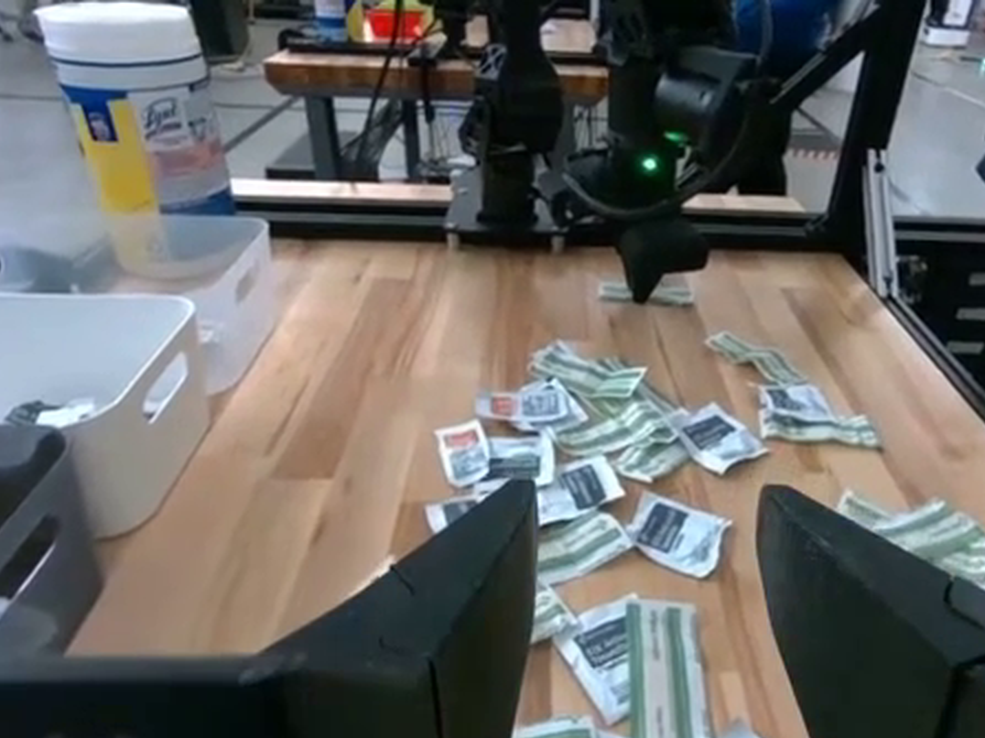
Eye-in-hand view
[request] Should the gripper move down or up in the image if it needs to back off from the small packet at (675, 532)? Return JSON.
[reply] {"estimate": "up"}
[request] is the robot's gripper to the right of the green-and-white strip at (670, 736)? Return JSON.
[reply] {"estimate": false}
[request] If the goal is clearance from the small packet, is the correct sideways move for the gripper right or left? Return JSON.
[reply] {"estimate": "left"}
